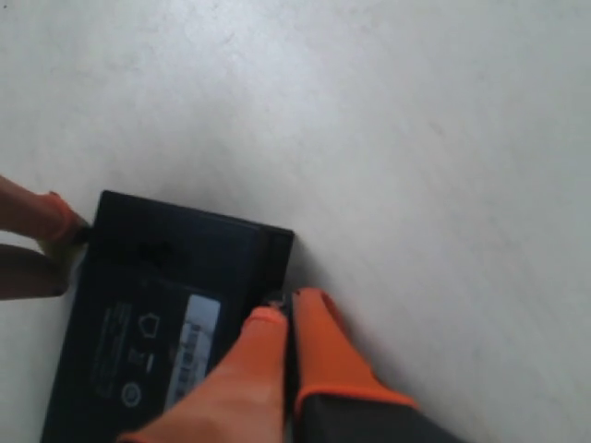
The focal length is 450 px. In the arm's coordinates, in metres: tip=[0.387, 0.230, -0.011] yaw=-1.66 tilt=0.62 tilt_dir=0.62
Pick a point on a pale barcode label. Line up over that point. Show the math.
Pale barcode label: at (191, 360)
Going straight down, the gripper lands at: (305, 320)
Offset right in the picture ≈ -0.015 m
Offset up in the picture ≈ -0.005 m
Picture right, in the arm's axes = (cos(yaw), sin(yaw)) = (cos(-1.66), sin(-1.66)) = (-0.089, -0.996)
Picture up, in the arm's axes = (-sin(yaw), cos(yaw)) = (0.996, -0.089)
Move = offset right * picture right + offset up * picture up = -0.015 * (-0.089, -0.996) + (-0.005) * (0.996, -0.089) = (-0.004, 0.015) m
Goal = tip + move = (0.387, 0.230) + (-0.004, 0.015) = (0.383, 0.245) m
Distance to move = sqrt((-0.004)^2 + 0.015^2) = 0.016 m
Already lined up (within 0.02 m)? 0.016 < 0.02, so yes
